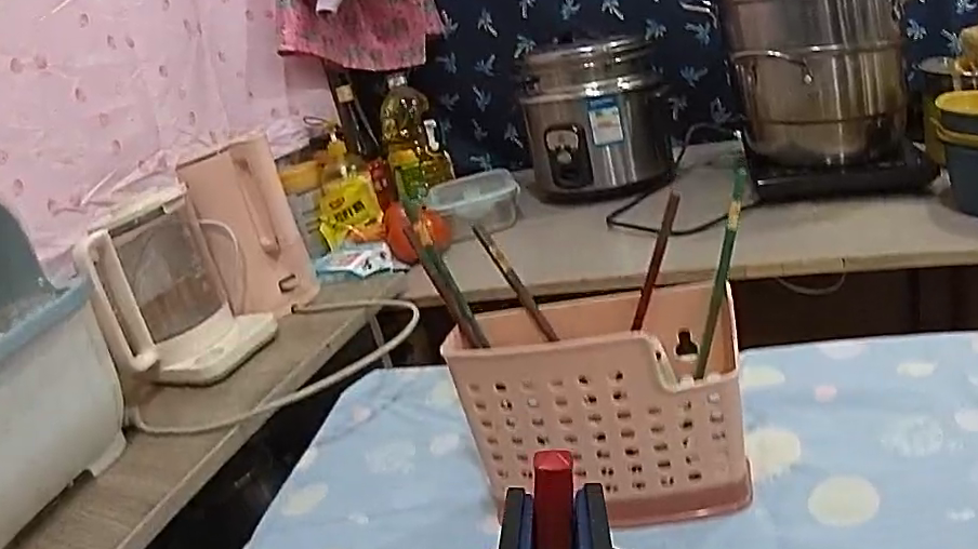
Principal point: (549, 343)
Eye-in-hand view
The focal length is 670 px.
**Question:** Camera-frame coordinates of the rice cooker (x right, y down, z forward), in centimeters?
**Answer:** (6.2, -37.0, 100.5)

